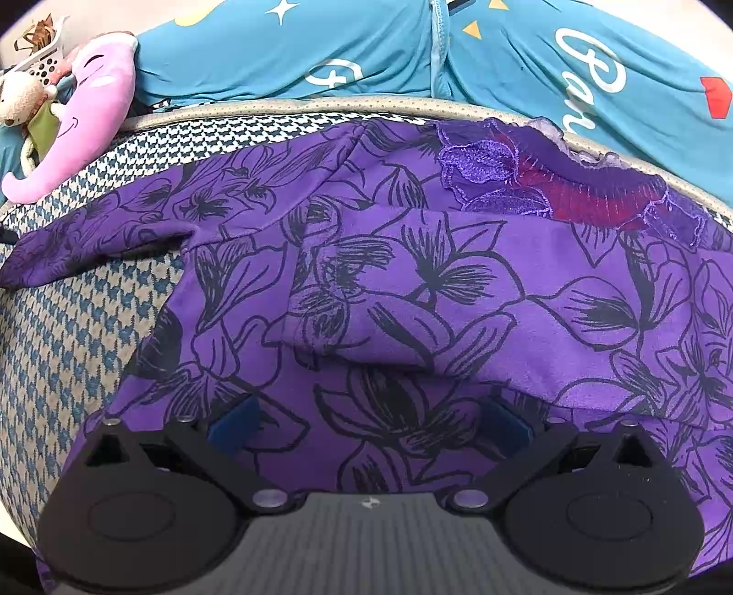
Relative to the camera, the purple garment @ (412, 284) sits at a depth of 18 centimeters.
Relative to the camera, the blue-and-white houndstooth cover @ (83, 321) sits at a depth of 20 centimeters.
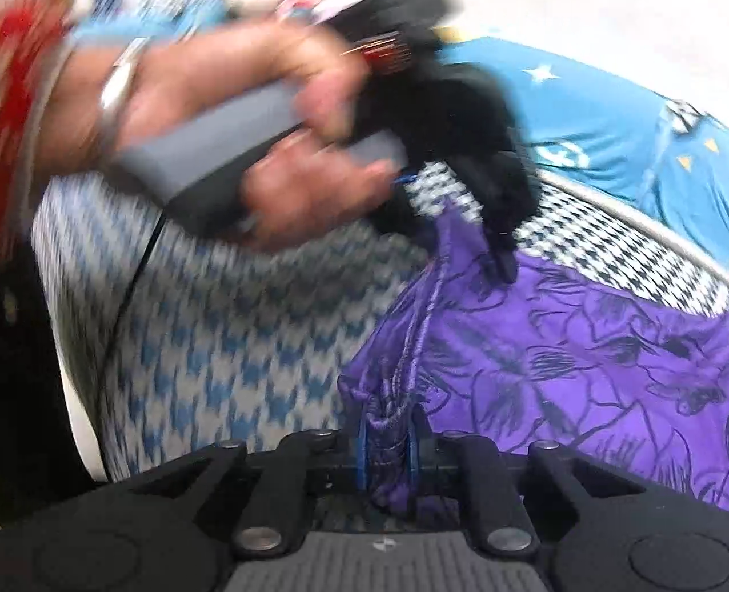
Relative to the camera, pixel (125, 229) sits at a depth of 31 centimeters.
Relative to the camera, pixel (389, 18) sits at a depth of 15 centimeters.
